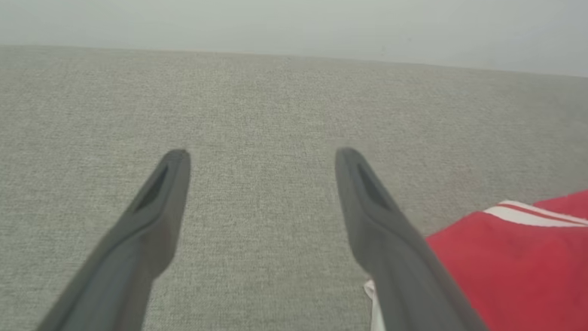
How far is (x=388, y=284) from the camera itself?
74 millimetres

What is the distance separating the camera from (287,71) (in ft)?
1.28

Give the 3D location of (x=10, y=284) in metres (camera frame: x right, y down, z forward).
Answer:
(-0.142, 0.060, 0.179)

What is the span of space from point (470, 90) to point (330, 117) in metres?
0.18

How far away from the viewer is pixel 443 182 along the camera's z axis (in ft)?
0.88

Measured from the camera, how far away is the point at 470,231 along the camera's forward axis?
22.6 cm

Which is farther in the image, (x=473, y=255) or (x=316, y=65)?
(x=316, y=65)

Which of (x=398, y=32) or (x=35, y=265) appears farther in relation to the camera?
(x=398, y=32)

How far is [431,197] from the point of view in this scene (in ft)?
0.84

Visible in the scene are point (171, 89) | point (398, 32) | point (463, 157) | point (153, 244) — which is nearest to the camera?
point (153, 244)

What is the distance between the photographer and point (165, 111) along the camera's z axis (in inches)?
11.73

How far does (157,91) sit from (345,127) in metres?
0.17

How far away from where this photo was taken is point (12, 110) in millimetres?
277

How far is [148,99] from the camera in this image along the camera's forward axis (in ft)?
1.01

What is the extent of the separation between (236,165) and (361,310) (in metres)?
0.12

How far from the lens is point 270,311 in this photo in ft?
0.62

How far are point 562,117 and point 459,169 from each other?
17.2 cm

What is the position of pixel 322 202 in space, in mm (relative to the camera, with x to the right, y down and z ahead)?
(18, 23, 242)

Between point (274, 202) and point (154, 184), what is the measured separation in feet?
0.50

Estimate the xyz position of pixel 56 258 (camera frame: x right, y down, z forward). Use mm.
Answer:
(-126, 49, 192)

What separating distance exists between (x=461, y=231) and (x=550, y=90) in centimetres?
29.9

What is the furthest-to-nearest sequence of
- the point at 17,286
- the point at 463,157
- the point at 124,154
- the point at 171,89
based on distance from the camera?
1. the point at 171,89
2. the point at 463,157
3. the point at 124,154
4. the point at 17,286
